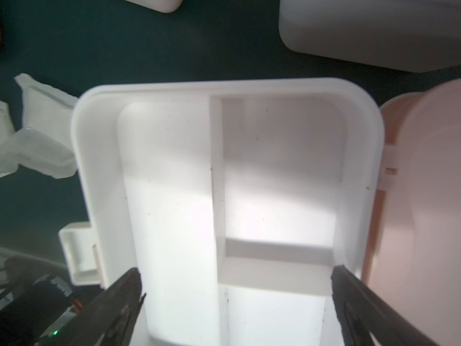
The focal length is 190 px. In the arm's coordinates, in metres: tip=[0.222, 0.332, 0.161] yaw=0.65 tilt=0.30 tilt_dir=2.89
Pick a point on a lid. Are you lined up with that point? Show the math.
Lid: at (448, 126)
Where the gripper would land: (245, 230)
Gap right in the picture ≈ 0.112 m
Gap up in the picture ≈ 0.069 m
Picture right, in the arm's axes = (cos(yaw), sin(yaw)) = (cos(0.65), sin(0.65)) = (0.796, 0.605)
Picture up, in the arm's axes = (-sin(yaw), cos(yaw)) = (-0.605, 0.796)
Move = gap right × picture right + gap up × picture up = 0.112 × (0.796, 0.605) + 0.069 × (-0.605, 0.796) = (0.047, 0.123) m
Target = tip + move = (0.222, 0.332) + (0.047, 0.123) = (0.269, 0.455) m
Length of the move = √(0.047² + 0.123²) = 0.132 m
Lined up (within 0.02 m)? 0.132 ≥ 0.02, so no
